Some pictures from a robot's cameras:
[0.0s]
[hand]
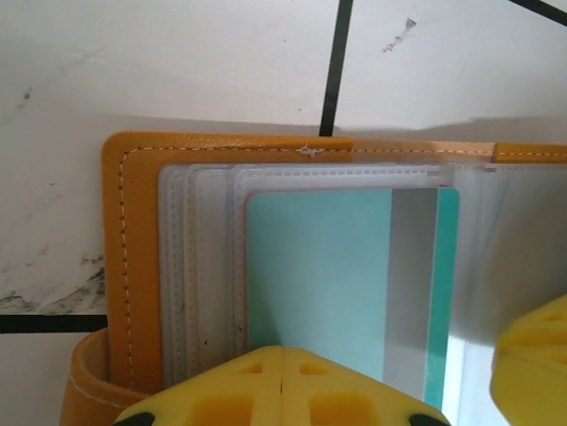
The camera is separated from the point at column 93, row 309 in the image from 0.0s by 9 centimeters.
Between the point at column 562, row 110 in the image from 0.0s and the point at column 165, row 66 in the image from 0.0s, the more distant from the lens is the point at column 562, row 110 in the image from 0.0s.
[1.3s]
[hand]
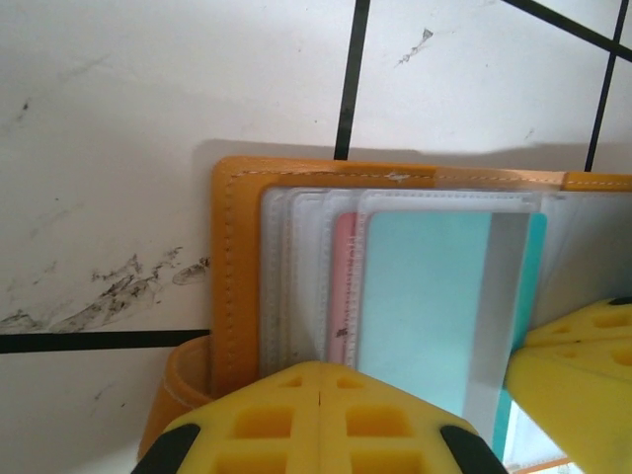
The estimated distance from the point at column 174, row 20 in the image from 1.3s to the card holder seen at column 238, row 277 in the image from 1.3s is 5 centimeters.
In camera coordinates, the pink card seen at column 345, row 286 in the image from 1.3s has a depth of 9 centimeters.
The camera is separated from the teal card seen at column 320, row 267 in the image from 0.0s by 10 centimeters.
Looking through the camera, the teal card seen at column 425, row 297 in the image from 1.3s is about 10 centimeters away.
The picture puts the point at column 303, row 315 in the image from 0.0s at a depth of 10 centimeters.
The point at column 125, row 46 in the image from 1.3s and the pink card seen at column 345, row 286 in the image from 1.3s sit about 7 centimeters from each other.
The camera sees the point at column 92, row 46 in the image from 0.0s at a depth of 8 centimeters.
